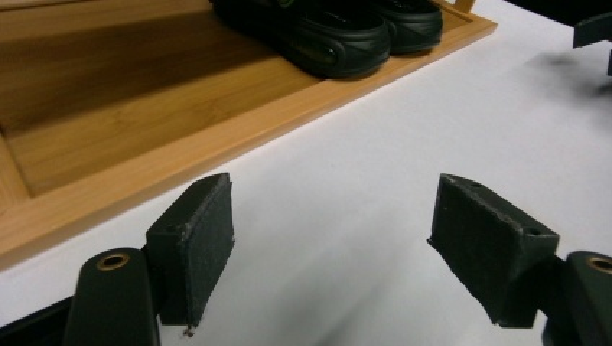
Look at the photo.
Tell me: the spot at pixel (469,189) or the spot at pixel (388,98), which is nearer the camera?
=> spot at pixel (469,189)
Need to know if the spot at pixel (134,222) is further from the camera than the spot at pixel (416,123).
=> No
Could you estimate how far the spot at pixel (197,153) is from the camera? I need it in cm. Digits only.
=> 16.1
